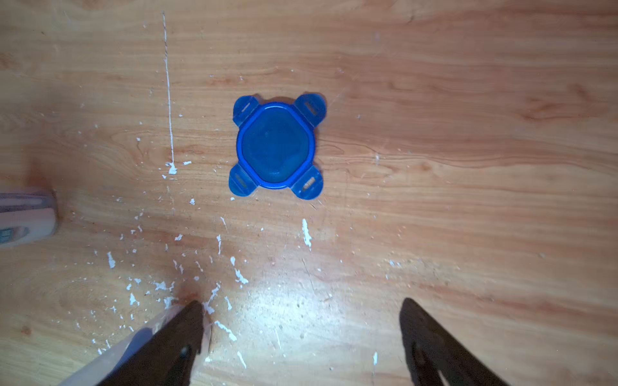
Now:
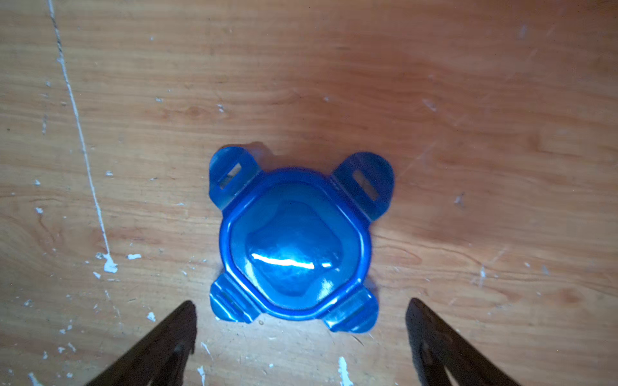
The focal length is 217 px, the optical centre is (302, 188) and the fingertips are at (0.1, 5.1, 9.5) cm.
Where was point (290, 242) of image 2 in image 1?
[273, 142]
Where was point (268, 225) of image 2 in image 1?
[262, 133]
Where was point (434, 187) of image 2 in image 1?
[346, 110]
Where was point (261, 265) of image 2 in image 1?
[257, 156]
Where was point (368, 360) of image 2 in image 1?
[319, 219]
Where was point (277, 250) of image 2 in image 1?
[266, 146]
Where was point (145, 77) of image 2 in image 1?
[205, 65]
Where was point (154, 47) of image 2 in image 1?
[211, 51]
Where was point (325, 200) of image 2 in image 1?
[291, 118]
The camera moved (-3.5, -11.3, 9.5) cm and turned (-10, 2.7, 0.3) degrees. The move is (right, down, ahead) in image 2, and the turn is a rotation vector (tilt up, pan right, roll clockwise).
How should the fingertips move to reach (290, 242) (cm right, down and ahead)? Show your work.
Match in image 1: (273, 142)
Lens distortion: small
Without the rotation = (273, 142) rotated by (10, -2.7, -0.3) degrees = (260, 100)
Parallax in y = 100 - 242 = -142 px
Pixels from centre = 100 - 188 = -88 px
Depth = (focal length * move down - pixels from centre * move ahead) / parallax = (217 * (-11.3) - (-88) * 9.5) / (-142) = (-2452.1 - (-836)) / (-142) = -1616.1 / (-142) = 11.4 cm
Right of the camera ≈ -0.6 cm
Down from the camera ≈ 2.6 cm
Offset = (right, down, depth) - fingertips = (-0.6, 2.6, 11.4) - (0.1, 5.1, 9.5) = (-0.7, -2.5, 1.9) cm
Is that point where the fingertips would close? no
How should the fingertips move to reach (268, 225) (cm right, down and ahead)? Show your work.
Match in image 1: (262, 133)
Lens distortion: small
Without the rotation = (262, 133) rotated by (10, -2.7, -0.3) degrees = (248, 90)
Parallax in y = 90 - 225 = -135 px
Pixels from centre = 90 - 188 = -98 px
Depth = (focal length * move down - pixels from centre * move ahead) / parallax = (217 * (-11.3) - (-98) * 9.5) / (-135) = (-2452.1 - (-931)) / (-135) = -1521.1 / (-135) = 11.3 cm
Right of the camera = (x - centre x) * depth / focal length = (268 - 302) * 11.3 / 217 = -1.8 cm
Down from the camera = (y - centre y) * depth / focal length = (225 - 188) * 11.3 / 217 = 1.9 cm
Offset = (right, down, depth) - fingertips = (-1.8, 1.9, 11.3) - (0.1, 5.1, 9.5) = (-1.9, -3.2, 1.8) cm
Is that point where the fingertips would close? no
